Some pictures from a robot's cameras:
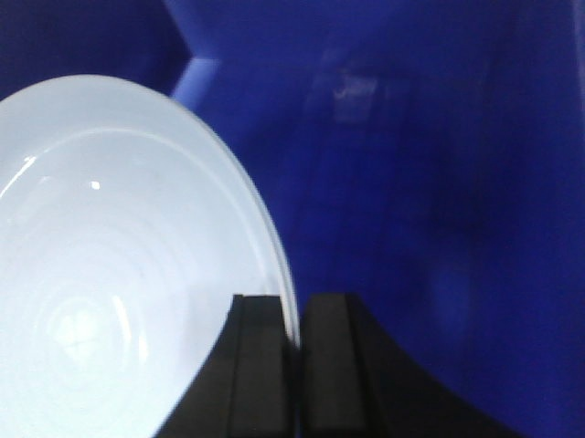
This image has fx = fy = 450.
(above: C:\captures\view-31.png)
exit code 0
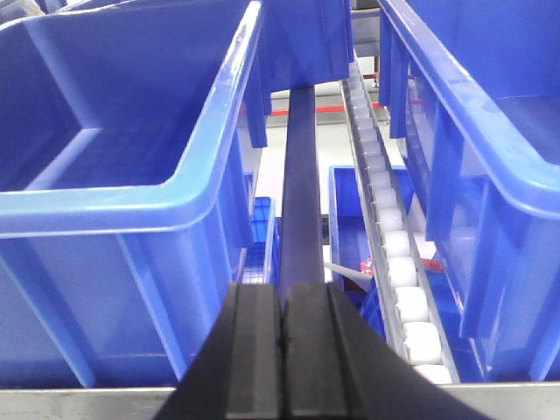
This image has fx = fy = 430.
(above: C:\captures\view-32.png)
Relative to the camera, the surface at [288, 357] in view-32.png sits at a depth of 0.09 m.
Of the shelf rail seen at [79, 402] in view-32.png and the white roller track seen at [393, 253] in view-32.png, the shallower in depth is the shelf rail.
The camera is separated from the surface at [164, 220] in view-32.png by 0.19 m.
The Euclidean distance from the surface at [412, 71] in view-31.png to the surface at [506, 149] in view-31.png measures 0.14 m.
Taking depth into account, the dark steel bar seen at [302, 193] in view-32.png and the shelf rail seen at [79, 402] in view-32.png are 0.26 m apart.
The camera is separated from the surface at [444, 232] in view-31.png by 0.34 m.
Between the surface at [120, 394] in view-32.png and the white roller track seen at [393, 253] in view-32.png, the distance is 0.25 m.
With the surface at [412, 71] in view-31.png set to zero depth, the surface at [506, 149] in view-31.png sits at -0.11 m.
